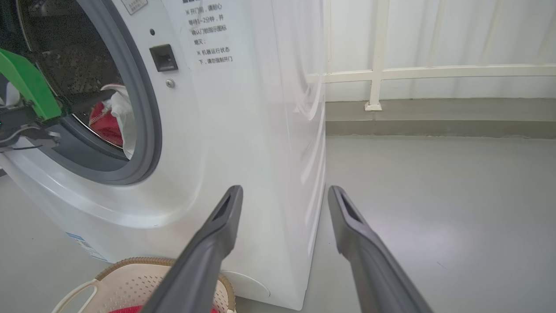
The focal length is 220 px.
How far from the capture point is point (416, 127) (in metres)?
0.904

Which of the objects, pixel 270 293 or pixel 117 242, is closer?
pixel 270 293

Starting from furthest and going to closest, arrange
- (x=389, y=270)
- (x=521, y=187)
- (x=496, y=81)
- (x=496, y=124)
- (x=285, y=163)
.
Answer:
1. (x=496, y=81)
2. (x=496, y=124)
3. (x=521, y=187)
4. (x=285, y=163)
5. (x=389, y=270)

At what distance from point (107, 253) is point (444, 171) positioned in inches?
39.60

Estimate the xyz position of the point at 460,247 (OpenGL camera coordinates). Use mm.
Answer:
(427, -211, -473)

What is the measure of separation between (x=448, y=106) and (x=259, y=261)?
1.091 meters

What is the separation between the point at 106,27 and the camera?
196 millimetres

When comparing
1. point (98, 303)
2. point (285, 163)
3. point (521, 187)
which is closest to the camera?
point (285, 163)

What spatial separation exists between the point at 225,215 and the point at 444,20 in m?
1.147

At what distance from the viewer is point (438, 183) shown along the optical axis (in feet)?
2.176

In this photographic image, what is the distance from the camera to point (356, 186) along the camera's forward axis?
27.75 inches

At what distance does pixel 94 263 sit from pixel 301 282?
604 millimetres

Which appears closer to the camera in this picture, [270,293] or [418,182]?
[270,293]

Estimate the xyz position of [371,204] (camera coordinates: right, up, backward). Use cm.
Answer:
(28.0, -14.2, -62.9)

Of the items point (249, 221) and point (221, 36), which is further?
point (249, 221)

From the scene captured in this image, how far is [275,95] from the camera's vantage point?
20.2 centimetres

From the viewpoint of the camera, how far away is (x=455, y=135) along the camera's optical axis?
2.881 feet

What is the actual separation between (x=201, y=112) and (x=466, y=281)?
22.80 inches

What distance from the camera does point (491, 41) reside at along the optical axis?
0.823m

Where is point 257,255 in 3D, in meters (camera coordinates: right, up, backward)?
(-0.030, -0.144, -0.303)

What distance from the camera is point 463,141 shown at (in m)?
0.838

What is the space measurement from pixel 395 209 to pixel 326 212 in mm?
197

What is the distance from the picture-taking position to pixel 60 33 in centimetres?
45.3
